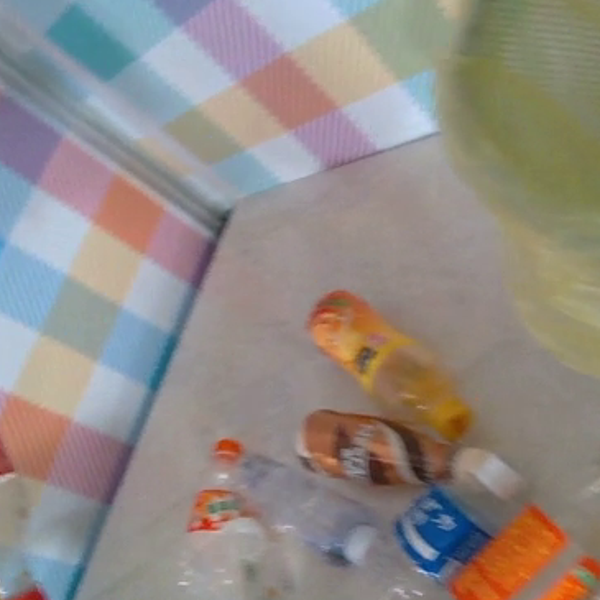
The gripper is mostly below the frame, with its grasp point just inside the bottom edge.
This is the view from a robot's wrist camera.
The off-center distance of the bottle at pixel [392, 365] from the gripper centerline is 2.5 inches to the right.
The along-axis distance from the fingertips to the bottle at pixel [392, 365] works out to 15.9 inches.
